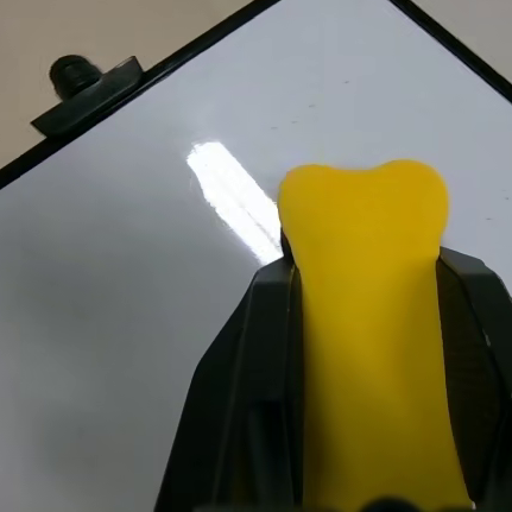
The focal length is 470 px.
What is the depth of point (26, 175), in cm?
11.5
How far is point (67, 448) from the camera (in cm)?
9.3
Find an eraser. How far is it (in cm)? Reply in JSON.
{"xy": [371, 335], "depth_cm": 8.7}
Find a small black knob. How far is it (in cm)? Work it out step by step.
Location: (76, 75)
Edges: (54, 85), (89, 63)
Size in the image = sqrt((89 - 54)^2 + (85 - 63)^2) = 41 px
True size: about 1.1 cm
Distance from the camera = focal length * true size / size in the image = 470 * 1.1 / 41 = 12.6 cm
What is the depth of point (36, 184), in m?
0.11
